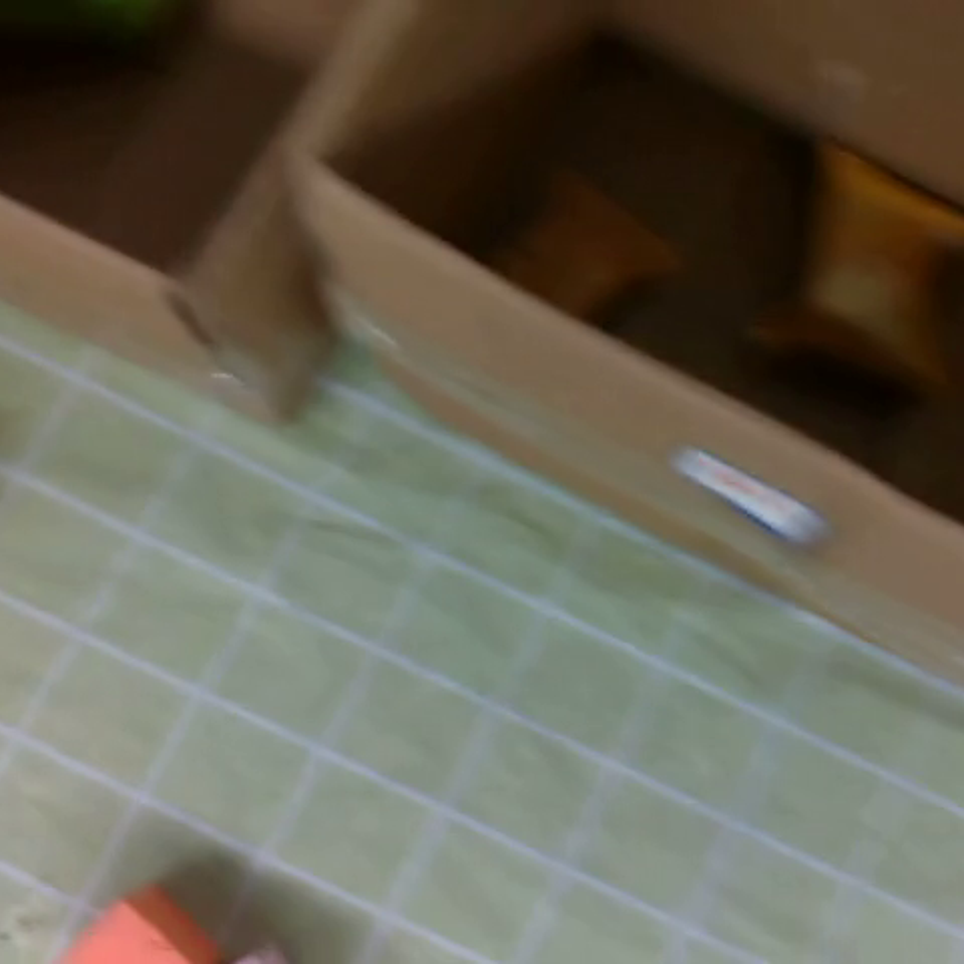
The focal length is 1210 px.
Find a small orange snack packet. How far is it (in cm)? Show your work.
Location: (880, 242)
Opposite edges: (846, 362), (909, 186)
Span in pixels = √((909 − 846)² + (362 − 186)²) = 187 px
Physical span ≈ 7.2 cm
Distance from the camera = focal length × physical span / span in pixels = 1210 × 7.2 / 187 = 46.6 cm
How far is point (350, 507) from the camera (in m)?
0.457
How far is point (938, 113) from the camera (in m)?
0.429
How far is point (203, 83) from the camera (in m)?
0.459
